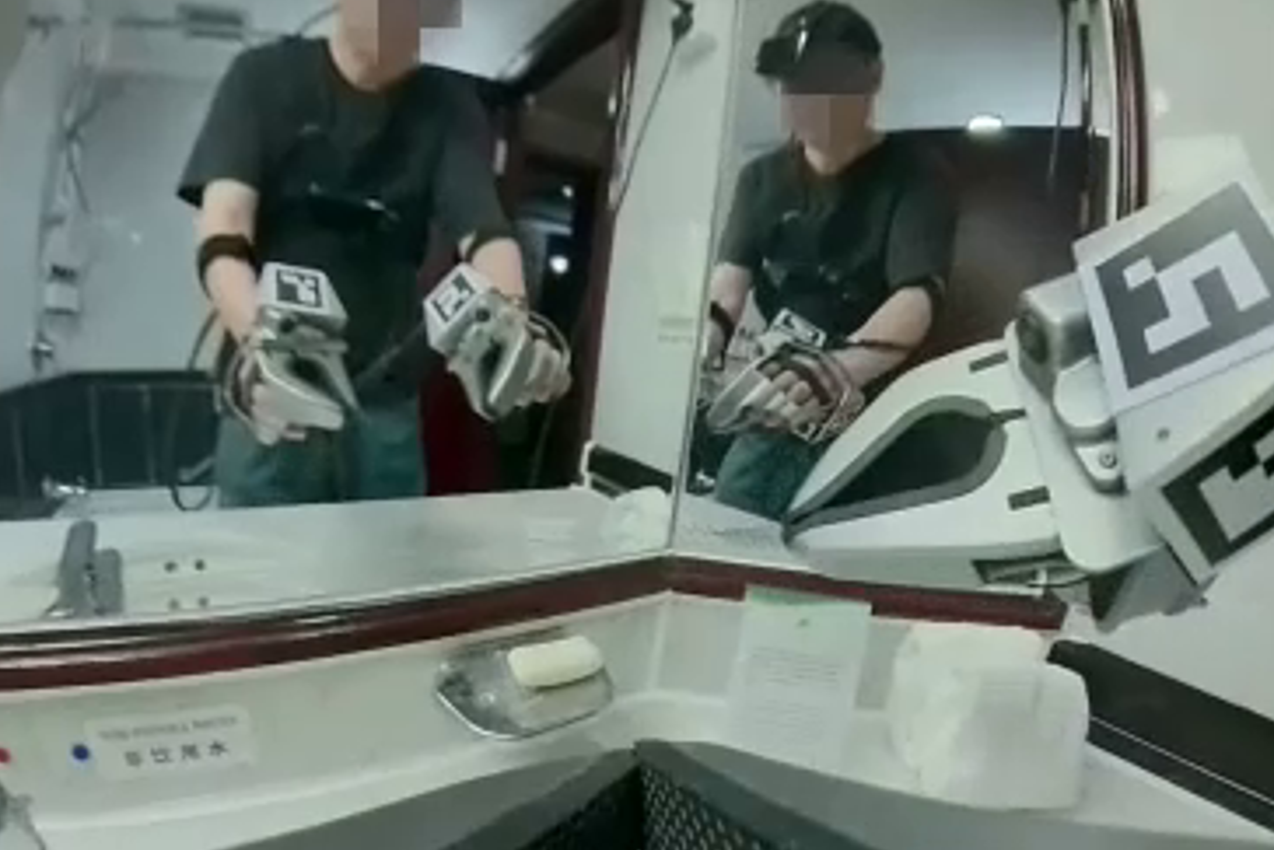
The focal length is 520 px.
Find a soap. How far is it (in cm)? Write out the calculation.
Location: (561, 666)
Edges: (513, 671), (603, 658)
Size in pixels = √((603 - 513)² + (671 - 658)²) = 91 px
Real size ≈ 6.1 cm
Depth = focal length · real size / size in pixels = 520 · 6.1 / 91 = 34.9 cm
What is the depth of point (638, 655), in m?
0.432
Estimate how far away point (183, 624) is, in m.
0.232
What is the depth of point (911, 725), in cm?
37.0
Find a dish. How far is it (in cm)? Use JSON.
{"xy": [488, 708], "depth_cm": 29.3}
